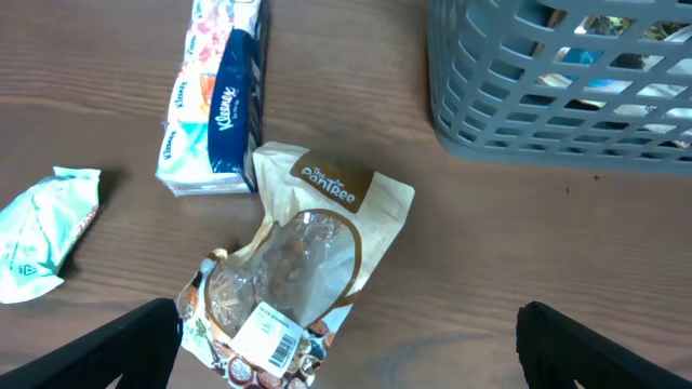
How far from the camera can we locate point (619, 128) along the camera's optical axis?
285mm

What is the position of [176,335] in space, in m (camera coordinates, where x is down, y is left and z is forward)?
(0.039, 0.047, 0.095)

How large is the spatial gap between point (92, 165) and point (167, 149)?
0.11 meters

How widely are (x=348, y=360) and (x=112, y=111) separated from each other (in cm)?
34.9

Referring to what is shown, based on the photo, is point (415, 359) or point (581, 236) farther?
point (581, 236)

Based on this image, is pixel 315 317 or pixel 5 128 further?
pixel 5 128

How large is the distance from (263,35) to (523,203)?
33.9 centimetres

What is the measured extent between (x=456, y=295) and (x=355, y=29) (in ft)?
1.10

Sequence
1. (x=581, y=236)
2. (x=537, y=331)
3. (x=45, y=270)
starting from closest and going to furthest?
1. (x=537, y=331)
2. (x=45, y=270)
3. (x=581, y=236)

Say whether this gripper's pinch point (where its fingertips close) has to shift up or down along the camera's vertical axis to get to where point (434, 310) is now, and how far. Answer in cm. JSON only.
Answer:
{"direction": "down", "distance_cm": 6.7}

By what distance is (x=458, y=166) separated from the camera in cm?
36.5

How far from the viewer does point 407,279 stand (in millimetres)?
315

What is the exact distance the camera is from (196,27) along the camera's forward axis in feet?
1.13

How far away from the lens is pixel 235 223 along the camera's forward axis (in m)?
0.33

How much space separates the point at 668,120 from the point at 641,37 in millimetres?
108

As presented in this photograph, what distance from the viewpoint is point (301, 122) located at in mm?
378

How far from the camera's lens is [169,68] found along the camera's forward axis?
401 millimetres

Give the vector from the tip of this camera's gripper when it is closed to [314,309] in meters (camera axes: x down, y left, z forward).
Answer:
(0.061, 0.027, 0.195)

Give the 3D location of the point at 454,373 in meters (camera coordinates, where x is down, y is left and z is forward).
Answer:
(0.146, -0.087, 0.286)

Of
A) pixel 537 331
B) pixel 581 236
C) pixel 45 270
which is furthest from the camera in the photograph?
pixel 581 236

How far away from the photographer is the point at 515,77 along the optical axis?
0.25 m

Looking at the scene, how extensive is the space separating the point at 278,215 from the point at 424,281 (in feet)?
0.47

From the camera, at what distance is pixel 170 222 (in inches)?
12.88

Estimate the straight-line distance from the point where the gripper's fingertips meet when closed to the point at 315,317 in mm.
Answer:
207

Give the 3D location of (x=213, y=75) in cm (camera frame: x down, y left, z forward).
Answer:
(-11.0, 12.4, 32.1)

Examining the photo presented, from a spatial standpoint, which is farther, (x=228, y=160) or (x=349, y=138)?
(x=349, y=138)

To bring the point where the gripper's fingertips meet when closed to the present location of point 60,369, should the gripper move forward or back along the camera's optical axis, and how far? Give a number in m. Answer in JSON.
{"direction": "back", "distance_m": 0.035}
